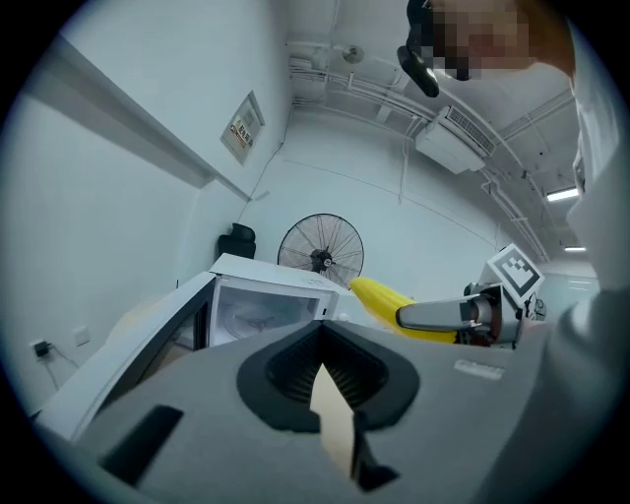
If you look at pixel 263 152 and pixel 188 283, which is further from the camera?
pixel 263 152

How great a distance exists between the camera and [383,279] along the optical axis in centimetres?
179.0

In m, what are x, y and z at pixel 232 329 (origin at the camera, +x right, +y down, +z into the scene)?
(-0.277, 0.258, 0.407)

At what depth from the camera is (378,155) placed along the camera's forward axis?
1.788 metres

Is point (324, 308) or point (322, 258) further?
point (322, 258)

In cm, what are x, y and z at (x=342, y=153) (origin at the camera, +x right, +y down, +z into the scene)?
(31.7, -129.6, 177.3)

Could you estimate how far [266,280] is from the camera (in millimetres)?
376

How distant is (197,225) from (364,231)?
173.3cm

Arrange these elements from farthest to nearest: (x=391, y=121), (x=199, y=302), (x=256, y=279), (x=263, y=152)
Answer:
1. (x=391, y=121)
2. (x=263, y=152)
3. (x=256, y=279)
4. (x=199, y=302)

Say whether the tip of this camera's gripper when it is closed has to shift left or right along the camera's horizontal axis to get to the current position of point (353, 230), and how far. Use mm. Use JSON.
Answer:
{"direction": "right", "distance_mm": 308}

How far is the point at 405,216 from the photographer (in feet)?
5.911

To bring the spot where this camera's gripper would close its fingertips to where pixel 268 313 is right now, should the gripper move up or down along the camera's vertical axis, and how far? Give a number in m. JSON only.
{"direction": "down", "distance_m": 0.218}

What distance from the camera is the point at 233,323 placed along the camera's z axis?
0.439m

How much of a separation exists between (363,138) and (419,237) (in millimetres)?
1610

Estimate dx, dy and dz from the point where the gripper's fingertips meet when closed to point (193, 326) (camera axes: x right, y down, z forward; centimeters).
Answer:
(-26.1, 10.2, 11.8)

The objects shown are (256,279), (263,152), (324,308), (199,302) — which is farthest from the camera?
(263,152)

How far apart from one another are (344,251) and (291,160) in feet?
4.544

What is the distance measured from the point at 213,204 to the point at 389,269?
6.716 ft

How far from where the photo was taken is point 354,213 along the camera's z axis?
5.819 ft

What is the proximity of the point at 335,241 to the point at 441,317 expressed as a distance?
3.866 feet

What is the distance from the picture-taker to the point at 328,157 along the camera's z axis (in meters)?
1.769

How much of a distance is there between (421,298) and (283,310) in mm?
2065

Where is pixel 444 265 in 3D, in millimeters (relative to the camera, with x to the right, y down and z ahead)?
(1881, 236, 1820)

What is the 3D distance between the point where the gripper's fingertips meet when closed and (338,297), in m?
0.352

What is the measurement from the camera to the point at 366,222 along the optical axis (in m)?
1.779

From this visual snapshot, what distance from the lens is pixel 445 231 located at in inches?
71.95

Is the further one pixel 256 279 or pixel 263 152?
pixel 263 152
